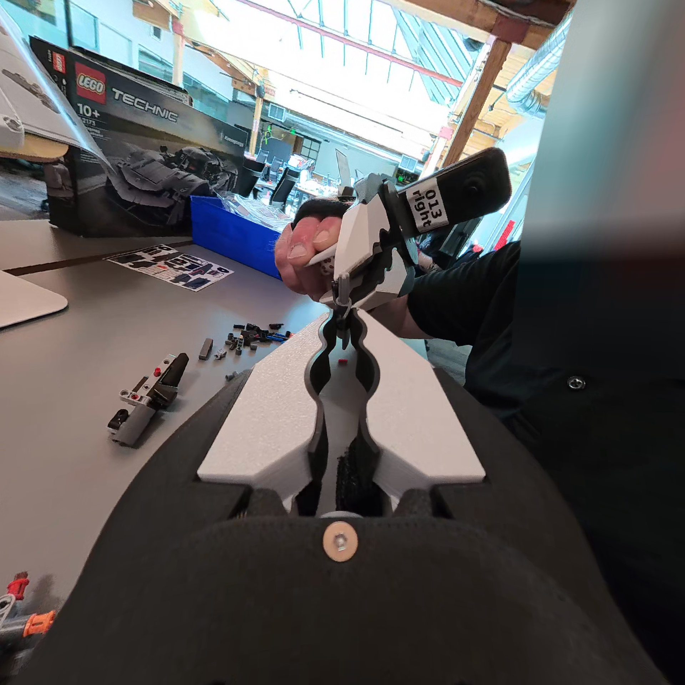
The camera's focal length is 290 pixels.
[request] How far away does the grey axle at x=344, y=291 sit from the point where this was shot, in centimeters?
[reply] 13.9 centimeters.
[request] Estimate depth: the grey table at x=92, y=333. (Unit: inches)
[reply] 12.7 inches.
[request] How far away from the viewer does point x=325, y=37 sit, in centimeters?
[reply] 497.8 centimeters.
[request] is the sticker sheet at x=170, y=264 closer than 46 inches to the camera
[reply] Yes.
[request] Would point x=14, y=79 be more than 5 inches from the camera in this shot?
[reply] Yes.
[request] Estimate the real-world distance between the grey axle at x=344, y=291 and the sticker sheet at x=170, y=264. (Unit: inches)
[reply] 20.9 inches.
